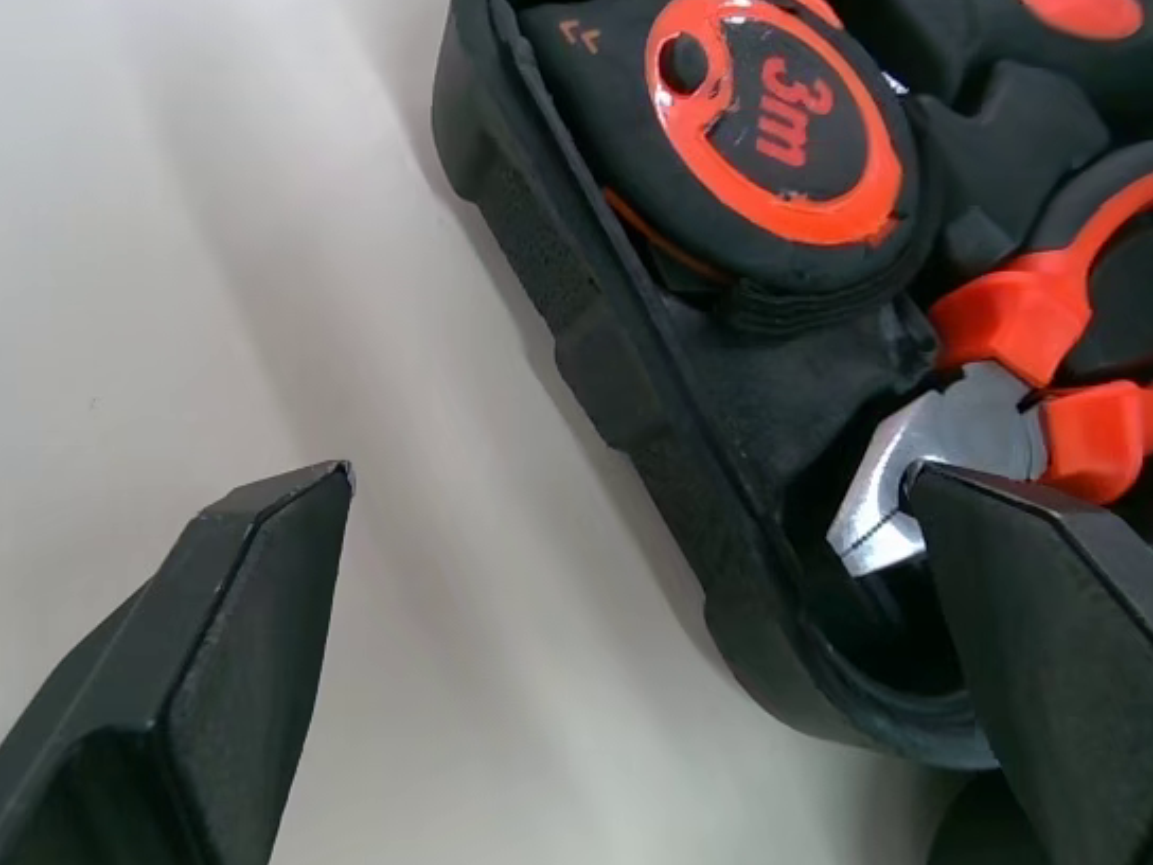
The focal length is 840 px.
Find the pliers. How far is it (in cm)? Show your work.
Pixel: (1007, 327)
Edges: (979, 279), (1122, 494)
Size in pixels = sqrt((1122 - 979)^2 + (494 - 279)^2) = 258 px
Physical size: about 4.4 cm
Depth = focal length * physical size / size in pixels = 840 * 4.4 / 258 = 14.3 cm
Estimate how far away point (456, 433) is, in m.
0.128
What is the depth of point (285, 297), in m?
0.124
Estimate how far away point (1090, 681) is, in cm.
6.9
